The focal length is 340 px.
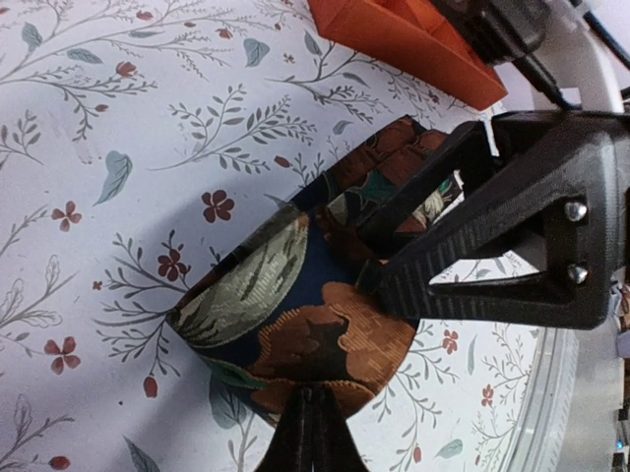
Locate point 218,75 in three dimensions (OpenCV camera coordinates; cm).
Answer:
(-5.5, -9.2, 17.8)

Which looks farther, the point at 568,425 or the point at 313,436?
the point at 568,425

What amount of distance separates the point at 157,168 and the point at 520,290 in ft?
0.504

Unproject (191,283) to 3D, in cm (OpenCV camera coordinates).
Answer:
(-5.0, 2.2, 13.2)

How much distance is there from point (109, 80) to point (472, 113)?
396 millimetres

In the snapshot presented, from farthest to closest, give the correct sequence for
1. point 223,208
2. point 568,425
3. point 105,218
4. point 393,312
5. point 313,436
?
point 568,425 → point 223,208 → point 105,218 → point 393,312 → point 313,436

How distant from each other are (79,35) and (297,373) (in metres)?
0.203

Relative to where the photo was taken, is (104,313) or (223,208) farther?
(223,208)

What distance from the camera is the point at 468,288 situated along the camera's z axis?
3.85 inches

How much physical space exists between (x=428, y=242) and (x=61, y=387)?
13.5cm

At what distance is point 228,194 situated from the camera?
156 mm

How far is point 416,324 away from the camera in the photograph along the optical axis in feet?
0.354

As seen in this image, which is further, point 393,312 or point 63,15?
point 63,15

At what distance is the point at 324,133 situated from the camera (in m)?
0.207

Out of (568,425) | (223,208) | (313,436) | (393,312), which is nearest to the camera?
(313,436)

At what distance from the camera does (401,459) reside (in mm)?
151

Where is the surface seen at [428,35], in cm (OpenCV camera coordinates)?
(10.9, -18.3, 26.5)

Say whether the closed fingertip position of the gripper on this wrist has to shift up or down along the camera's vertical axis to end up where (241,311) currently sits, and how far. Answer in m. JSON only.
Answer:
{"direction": "up", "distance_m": 0.030}

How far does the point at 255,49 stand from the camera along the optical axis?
0.667ft

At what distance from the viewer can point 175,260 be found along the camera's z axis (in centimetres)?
13.1

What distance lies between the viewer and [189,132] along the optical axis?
6.12 inches

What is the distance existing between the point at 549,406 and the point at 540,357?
5.7cm

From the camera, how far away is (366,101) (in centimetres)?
24.8

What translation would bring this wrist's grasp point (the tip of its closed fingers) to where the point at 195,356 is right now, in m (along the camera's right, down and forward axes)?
(-0.047, -0.002, 0.028)

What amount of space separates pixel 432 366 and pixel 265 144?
0.165 m

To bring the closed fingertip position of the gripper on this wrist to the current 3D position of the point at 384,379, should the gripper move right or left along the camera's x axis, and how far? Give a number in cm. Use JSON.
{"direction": "right", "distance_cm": 2.2}

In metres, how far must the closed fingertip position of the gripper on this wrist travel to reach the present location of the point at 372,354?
0.023
